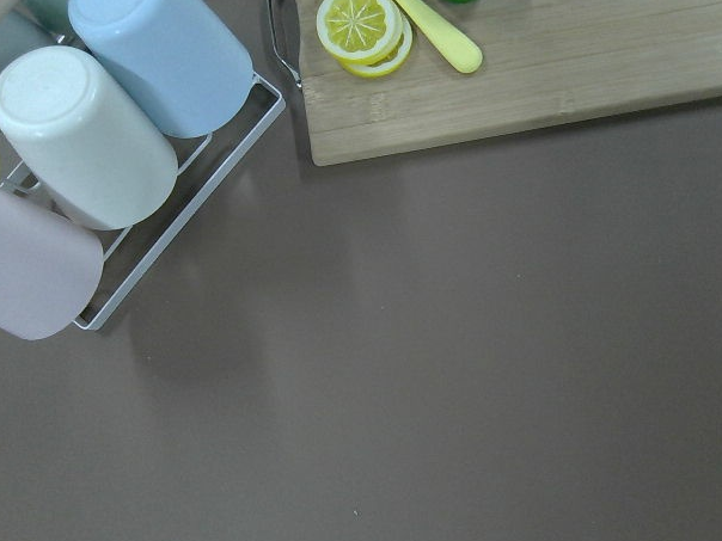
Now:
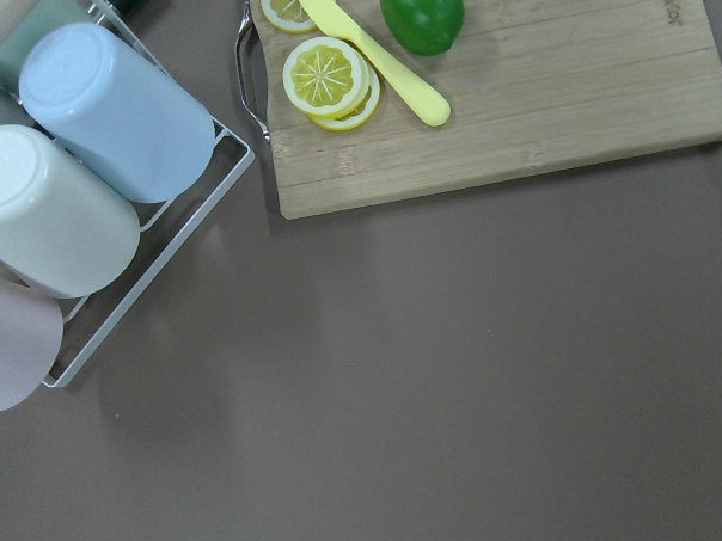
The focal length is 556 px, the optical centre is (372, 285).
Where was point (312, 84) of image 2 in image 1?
[345, 30]
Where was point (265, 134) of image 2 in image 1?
[297, 81]
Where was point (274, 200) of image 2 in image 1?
[305, 146]
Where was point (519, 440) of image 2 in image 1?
[547, 383]
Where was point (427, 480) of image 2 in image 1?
[455, 422]
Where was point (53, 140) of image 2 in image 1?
[99, 62]
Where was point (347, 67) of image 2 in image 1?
[380, 13]
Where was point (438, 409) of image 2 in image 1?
[466, 352]
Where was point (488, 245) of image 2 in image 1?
[517, 192]
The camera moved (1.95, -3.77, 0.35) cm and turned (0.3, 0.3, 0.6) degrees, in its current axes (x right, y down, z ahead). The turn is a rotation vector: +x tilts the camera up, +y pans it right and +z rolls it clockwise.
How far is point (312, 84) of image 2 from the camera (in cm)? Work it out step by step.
In image 1: (345, 30)
Lens distortion: small
With the camera's turn undone = (345, 30) rotated by (-0.3, -0.3, -0.6) degrees = (340, 34)
Shift in y = 34 − 84 = -50 px
Pixels from centre = 34 − 285 = -251 px
Depth = (focal length × move down − pixels from centre × move ahead) / shift = (556 × (-3.77) − (-251) × 0.35) / (-50) = (-2096.12 − (-87.85)) / (-50) = -2008.27 / (-50) = 40.2 cm
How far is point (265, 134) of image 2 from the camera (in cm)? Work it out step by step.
In image 1: (297, 81)
Lens distortion: small
With the camera's turn undone = (297, 81) rotated by (-0.3, -0.3, -0.6) degrees = (292, 85)
Shift in y = 85 − 134 = -49 px
Pixels from centre = 85 − 285 = -200 px
Depth = (focal length × move down − pixels from centre × move ahead) / shift = (556 × (-3.77) − (-200) × 0.35) / (-49) = (-2096.12 − (-70)) / (-49) = -2026.12 / (-49) = 41.3 cm
